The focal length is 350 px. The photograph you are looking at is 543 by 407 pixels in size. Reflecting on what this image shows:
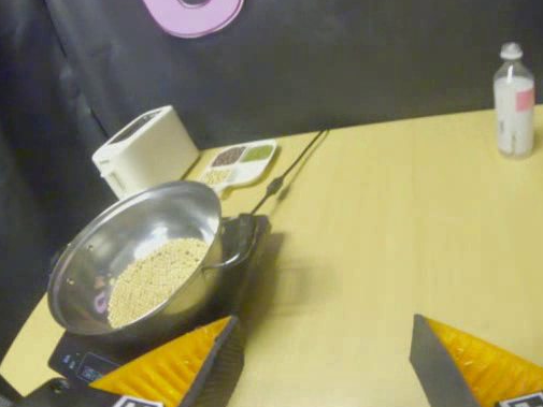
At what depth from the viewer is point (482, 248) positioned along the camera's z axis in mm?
346

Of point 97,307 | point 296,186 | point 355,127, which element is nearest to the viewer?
point 97,307

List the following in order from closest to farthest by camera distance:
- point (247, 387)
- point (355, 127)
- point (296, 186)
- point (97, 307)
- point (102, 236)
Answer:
point (247, 387), point (97, 307), point (102, 236), point (296, 186), point (355, 127)

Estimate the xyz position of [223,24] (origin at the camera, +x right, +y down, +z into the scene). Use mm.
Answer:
(-106, -382, 575)

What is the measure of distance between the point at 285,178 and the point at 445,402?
561 mm

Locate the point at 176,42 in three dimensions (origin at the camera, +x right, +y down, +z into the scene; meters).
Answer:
(-0.209, -0.368, 0.627)

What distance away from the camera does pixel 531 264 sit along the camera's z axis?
0.973 feet

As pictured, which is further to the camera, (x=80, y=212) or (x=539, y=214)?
(x=80, y=212)

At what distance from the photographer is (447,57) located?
1.662 ft

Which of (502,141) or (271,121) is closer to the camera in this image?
(502,141)

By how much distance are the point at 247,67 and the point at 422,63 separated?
341mm

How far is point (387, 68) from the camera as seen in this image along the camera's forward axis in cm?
56.6

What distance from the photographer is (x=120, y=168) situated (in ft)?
2.056

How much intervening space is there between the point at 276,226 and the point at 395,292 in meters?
0.232

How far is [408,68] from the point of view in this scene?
552mm

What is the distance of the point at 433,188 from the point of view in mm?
461

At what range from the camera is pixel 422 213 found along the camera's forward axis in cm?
43.5

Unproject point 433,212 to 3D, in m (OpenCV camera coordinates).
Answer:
(0.215, 0.015, 0.426)

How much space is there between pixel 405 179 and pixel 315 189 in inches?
5.95

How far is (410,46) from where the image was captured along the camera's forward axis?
51.8cm

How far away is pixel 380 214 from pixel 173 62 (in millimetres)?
554

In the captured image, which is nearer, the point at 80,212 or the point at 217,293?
the point at 217,293

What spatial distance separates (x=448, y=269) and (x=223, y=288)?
0.845 feet
